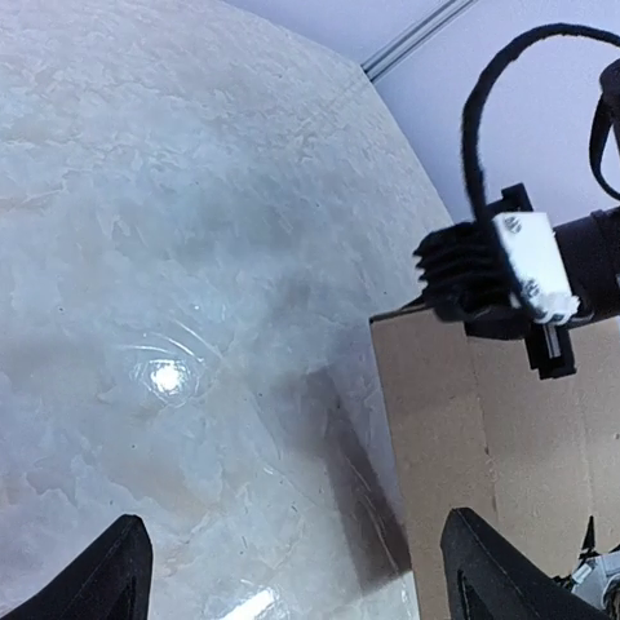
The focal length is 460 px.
Distance the end effector must still advance to come level with the box at pixel 527,451? Roughly is fine.
Answer: About 12 centimeters
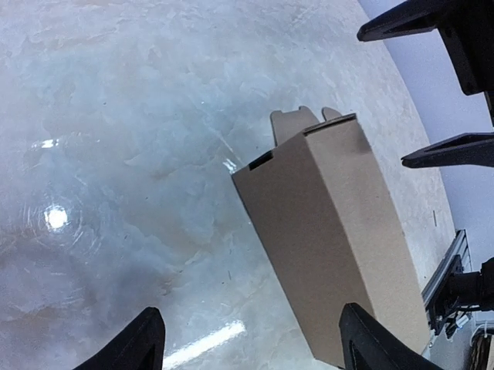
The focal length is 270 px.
Distance the end effector must still advance to come level with the box at pixel 314,194? Roughly is fine.
Answer: About 6 centimeters
